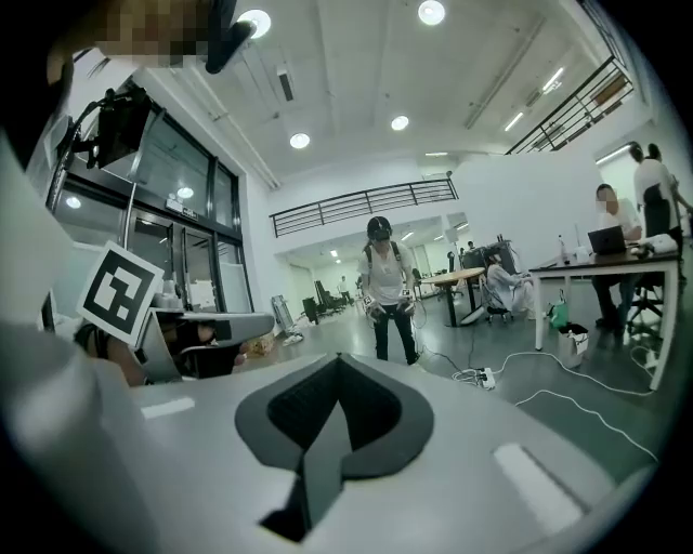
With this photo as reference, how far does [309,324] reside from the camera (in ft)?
16.960

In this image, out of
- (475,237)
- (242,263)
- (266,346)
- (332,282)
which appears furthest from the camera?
(332,282)

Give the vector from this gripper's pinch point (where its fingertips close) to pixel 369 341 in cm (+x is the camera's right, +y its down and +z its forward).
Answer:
(45.6, 113.4, 255.9)

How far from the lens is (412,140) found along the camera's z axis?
465.5cm

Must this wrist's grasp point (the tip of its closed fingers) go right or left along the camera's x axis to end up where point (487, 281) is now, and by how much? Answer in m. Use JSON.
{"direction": "right", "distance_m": 1.921}

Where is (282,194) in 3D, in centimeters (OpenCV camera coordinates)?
(-206.2, -262.6, 499.3)

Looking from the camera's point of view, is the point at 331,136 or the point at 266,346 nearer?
the point at 266,346

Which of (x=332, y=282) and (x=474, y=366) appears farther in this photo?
(x=332, y=282)

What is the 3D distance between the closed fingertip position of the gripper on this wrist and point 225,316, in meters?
0.116

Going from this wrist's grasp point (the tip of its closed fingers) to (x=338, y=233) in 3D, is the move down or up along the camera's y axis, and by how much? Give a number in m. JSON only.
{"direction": "up", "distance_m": 1.201}

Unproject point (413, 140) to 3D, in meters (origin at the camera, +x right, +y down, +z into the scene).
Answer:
(2.490, -4.753, 4.658)

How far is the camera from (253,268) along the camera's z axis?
3.557 metres

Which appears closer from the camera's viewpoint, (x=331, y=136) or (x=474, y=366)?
(x=474, y=366)

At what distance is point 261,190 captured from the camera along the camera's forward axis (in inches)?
177.07

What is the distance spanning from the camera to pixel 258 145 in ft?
12.754

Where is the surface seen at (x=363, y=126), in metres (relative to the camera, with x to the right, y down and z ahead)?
(0.644, -4.803, 4.279)

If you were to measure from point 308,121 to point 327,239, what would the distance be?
366.4 centimetres

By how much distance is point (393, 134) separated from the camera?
14.991 ft

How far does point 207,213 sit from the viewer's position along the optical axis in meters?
2.626

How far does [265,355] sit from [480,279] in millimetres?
3788

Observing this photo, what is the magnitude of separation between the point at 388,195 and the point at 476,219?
9.348 feet

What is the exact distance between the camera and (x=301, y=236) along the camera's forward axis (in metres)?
4.731

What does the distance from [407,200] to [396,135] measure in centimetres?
251.1

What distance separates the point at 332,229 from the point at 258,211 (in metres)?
2.207

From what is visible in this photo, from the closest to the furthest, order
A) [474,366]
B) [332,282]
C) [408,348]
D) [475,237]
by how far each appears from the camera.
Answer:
[474,366] < [408,348] < [475,237] < [332,282]

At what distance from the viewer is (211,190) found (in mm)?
2681

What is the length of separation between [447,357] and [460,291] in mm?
3164
